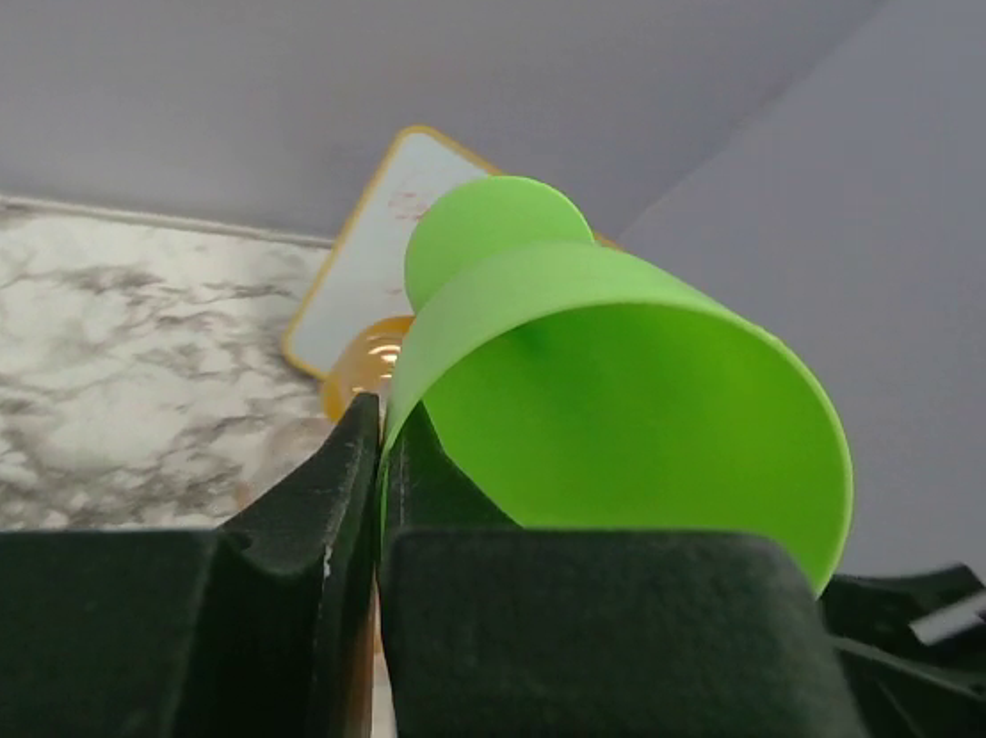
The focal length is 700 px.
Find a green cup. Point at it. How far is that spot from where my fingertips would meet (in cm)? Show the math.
Where the fingertips would meet: pixel (390, 408), depth: about 14.9 cm
Green cup: pixel (588, 386), depth: about 18.6 cm
Forward = object depth - fingertip depth = 18.6 - 14.9 = 3.7 cm
Right of the fingertips: about 5.1 cm
Down from the fingertips: about -0.1 cm
Total distance = sqrt(forward^2 + right^2 + down^2) = sqrt(3.7^2 + 5.1^2 + (-0.1)^2) = 6.3 cm
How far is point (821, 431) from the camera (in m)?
0.121
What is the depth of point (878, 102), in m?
0.812
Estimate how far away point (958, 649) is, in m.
0.414
